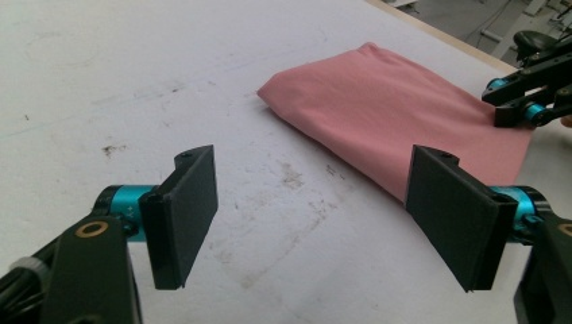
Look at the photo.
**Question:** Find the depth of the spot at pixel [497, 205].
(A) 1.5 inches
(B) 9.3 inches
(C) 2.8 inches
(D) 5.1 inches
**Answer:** (C)

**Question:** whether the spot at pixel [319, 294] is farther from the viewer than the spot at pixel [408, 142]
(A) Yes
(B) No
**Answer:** (B)

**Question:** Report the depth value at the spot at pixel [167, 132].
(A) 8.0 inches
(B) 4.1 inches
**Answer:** (A)

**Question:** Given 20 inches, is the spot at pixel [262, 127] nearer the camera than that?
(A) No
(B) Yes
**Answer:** (B)

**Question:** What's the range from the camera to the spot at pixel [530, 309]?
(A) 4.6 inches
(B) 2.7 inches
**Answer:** (B)

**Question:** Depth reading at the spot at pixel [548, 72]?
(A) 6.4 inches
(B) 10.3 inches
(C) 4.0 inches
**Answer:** (B)

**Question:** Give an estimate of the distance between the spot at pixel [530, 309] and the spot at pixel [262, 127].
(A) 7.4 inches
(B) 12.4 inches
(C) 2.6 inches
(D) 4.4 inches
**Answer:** (A)

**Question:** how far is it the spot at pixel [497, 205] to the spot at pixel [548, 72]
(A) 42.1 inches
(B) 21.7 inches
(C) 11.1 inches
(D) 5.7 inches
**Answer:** (C)

